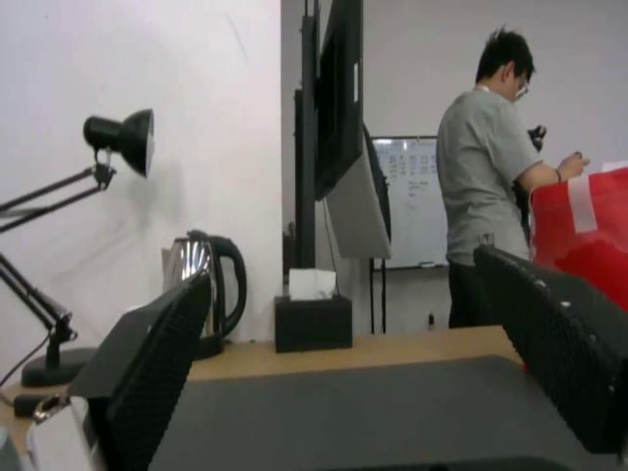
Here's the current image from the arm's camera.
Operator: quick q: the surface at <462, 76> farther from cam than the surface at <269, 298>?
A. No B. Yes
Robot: B. Yes
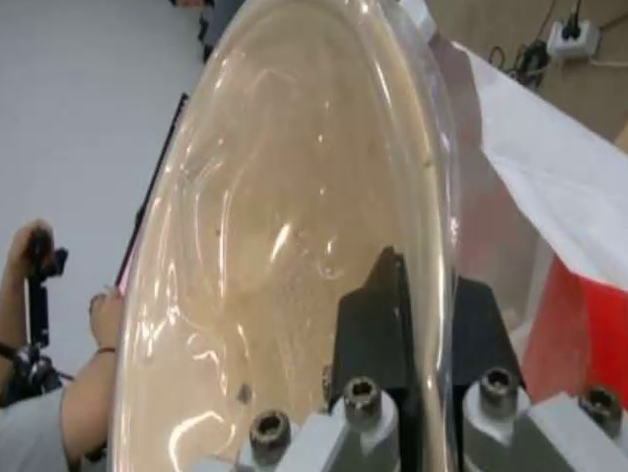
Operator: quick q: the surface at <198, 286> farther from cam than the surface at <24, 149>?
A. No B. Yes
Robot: A. No
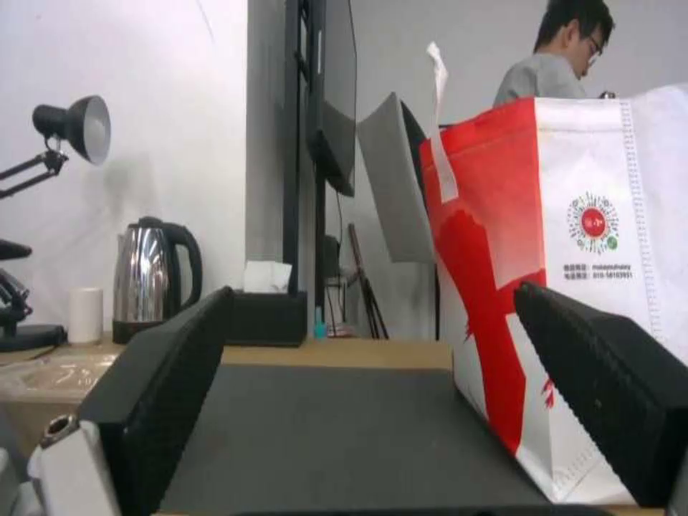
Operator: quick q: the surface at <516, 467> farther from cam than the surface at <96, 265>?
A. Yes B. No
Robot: B. No
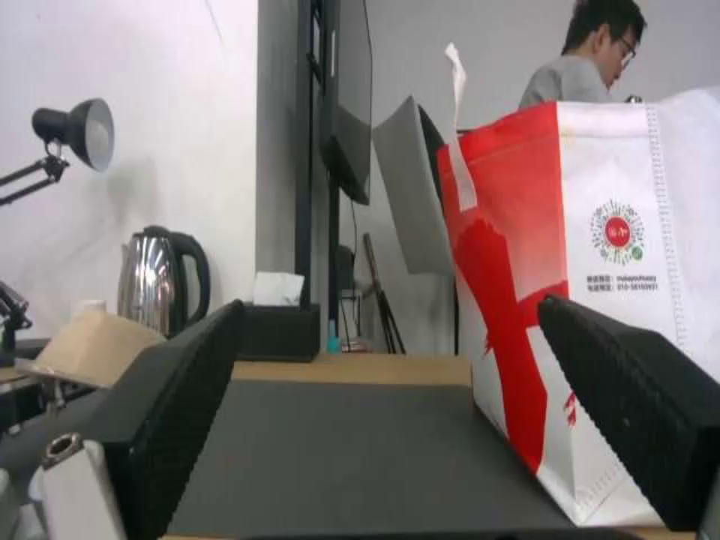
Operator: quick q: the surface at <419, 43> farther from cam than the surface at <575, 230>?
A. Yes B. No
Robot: A. Yes
